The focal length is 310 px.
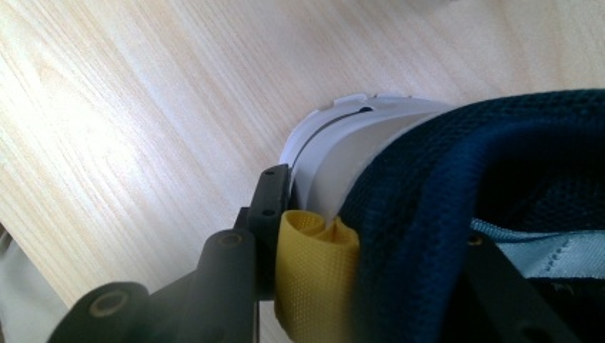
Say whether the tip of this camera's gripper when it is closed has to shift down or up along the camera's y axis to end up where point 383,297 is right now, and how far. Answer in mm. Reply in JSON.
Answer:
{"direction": "down", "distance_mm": 18}

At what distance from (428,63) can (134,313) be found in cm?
13.2

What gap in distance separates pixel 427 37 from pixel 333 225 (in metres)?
0.098

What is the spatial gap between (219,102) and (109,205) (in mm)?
77

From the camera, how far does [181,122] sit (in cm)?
14.5

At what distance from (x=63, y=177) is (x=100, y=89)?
49 mm

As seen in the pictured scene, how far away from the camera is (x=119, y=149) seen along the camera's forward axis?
150mm

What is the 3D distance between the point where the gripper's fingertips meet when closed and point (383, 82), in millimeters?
56

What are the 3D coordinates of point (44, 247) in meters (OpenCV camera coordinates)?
(-0.134, 0.040, 0.161)

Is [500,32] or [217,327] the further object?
[500,32]

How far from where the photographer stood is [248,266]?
6.5cm

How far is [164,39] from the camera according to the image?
140mm

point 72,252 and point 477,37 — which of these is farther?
point 72,252

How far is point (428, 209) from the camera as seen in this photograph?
0.059 meters

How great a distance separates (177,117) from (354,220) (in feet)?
0.355

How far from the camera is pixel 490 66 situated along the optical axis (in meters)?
0.127

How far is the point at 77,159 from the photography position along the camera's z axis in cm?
15.3

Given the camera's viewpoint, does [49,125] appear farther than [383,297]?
Yes

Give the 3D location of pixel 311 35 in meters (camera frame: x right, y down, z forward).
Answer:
(0.004, -0.058, 0.133)

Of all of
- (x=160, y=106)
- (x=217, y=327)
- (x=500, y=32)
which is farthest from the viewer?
(x=160, y=106)

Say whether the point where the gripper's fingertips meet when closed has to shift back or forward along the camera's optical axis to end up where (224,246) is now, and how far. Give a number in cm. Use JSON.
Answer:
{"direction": "back", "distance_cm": 4.1}

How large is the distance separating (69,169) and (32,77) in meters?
0.047

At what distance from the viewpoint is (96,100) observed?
148mm

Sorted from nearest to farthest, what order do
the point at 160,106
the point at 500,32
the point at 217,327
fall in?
the point at 217,327 < the point at 500,32 < the point at 160,106

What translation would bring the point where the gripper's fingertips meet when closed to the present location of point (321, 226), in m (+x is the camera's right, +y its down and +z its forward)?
(-0.004, 0.007, -0.038)

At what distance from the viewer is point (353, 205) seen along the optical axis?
0.242 ft

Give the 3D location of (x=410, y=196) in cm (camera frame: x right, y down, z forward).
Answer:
(2.1, 0.5, 6.2)
